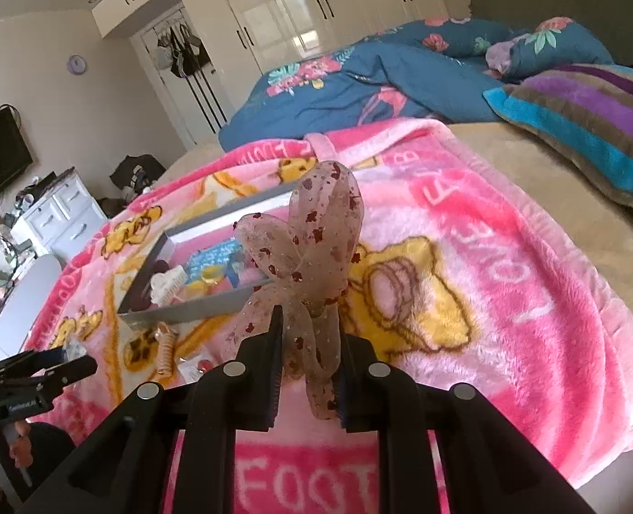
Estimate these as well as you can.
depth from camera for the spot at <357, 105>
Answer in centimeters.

61 cm

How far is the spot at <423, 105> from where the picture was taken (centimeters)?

55 cm

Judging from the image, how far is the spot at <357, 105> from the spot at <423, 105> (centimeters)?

16 cm

